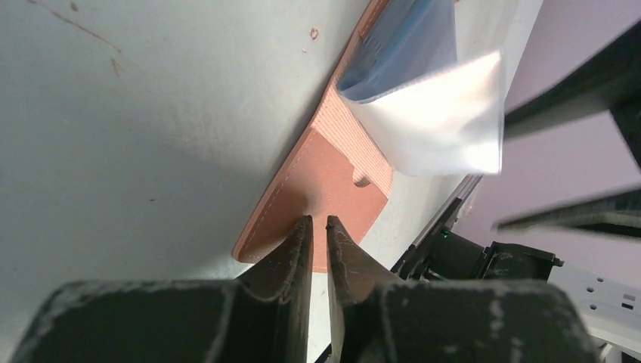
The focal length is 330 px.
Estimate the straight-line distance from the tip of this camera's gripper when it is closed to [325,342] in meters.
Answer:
0.159

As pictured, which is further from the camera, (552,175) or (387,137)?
(552,175)

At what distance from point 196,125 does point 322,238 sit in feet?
0.325

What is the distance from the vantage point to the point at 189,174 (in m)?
0.093

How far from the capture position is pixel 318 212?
0.155 meters

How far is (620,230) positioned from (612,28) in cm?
50.5

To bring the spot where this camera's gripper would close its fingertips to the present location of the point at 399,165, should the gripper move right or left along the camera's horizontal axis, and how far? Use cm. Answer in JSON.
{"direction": "right", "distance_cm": 4.4}

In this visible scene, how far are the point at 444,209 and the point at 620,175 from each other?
0.347 metres

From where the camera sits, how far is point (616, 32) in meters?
0.476

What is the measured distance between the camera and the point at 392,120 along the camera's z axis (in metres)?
0.138

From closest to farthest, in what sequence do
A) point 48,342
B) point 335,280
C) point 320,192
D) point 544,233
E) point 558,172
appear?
1. point 48,342
2. point 335,280
3. point 320,192
4. point 558,172
5. point 544,233

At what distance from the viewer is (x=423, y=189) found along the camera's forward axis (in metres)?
0.324

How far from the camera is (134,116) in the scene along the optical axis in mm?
75

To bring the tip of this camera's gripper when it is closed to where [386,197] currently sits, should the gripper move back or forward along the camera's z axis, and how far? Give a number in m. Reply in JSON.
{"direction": "forward", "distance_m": 0.067}

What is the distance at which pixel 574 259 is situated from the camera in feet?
2.113

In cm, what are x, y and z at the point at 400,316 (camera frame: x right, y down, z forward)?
(0.8, 1.3, 3.1)

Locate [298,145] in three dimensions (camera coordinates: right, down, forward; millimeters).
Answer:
(-9, -15, 127)

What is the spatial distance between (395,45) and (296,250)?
0.088 metres

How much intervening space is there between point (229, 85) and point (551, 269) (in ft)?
1.382

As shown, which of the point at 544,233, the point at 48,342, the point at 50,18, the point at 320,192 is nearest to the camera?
the point at 48,342

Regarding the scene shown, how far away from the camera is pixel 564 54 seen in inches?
20.60

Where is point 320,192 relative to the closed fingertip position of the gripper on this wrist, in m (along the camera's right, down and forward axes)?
(0.001, -0.013, 0.000)

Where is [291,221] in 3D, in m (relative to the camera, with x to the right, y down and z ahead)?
(-0.013, 0.017, 0.141)

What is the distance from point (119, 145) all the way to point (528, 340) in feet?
0.273

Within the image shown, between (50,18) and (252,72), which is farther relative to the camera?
(252,72)

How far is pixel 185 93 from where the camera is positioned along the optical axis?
0.083 meters
